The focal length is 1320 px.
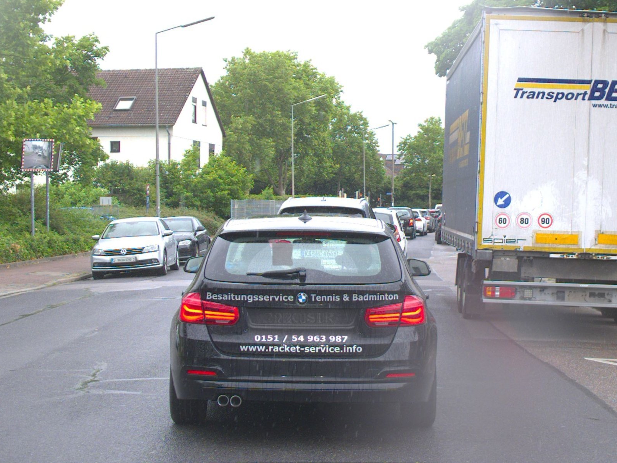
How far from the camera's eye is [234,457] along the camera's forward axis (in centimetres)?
797

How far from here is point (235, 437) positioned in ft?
27.0

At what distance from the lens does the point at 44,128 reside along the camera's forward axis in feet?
126

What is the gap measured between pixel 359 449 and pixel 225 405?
860 millimetres

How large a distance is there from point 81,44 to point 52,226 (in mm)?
5673

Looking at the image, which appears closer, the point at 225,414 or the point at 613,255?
the point at 225,414

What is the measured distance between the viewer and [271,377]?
311 inches

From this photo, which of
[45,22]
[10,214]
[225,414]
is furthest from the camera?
[45,22]

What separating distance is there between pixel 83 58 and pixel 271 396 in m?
40.3

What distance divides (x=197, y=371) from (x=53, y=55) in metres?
33.2

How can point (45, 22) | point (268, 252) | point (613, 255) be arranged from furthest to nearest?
1. point (45, 22)
2. point (613, 255)
3. point (268, 252)

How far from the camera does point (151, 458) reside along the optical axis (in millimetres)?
8046

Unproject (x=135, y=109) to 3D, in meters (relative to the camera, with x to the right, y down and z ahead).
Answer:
(-10.32, -7.25, 79.13)

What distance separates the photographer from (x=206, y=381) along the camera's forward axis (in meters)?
8.00

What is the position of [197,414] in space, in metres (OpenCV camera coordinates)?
(-0.71, 1.16, 8.45)

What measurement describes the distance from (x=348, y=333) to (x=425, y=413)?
2.26 feet

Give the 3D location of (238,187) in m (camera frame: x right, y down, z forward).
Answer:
(-3.89, -2.43, 73.60)

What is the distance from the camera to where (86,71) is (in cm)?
4782

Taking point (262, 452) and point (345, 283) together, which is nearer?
point (262, 452)

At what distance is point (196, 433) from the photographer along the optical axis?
26.3 feet

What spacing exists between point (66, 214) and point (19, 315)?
88.1 feet

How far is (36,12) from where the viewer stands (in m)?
39.3

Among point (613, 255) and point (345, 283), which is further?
point (613, 255)
